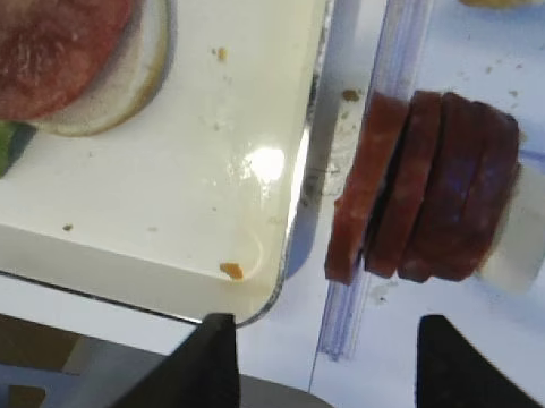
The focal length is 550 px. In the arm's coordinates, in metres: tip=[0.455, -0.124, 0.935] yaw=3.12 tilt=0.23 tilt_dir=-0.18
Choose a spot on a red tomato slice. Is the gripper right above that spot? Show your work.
Red tomato slice: pixel (47, 13)
Spot straight below the gripper: (362, 262)
Offset right in the picture ≈ -0.119 m
Offset up in the picture ≈ 0.068 m
Picture right, in the arm's axes = (cos(yaw), sin(yaw)) = (cos(3.12), sin(3.12)) = (-1.000, 0.022)
Picture up, in the arm's axes = (-sin(yaw), cos(yaw)) = (-0.022, -1.000)
Move = offset right × picture right + offset up × picture up = -0.119 × (-1.000, 0.022) + 0.068 × (-0.022, -1.000) = (0.118, -0.071) m
New position = tip + move = (0.455, -0.124) + (0.118, -0.071) = (0.573, -0.195) m
Distance to move = √(0.118² + (-0.071)²) = 0.138 m
Lined up (within 0.02 m)? 0.138 ≥ 0.02, so no
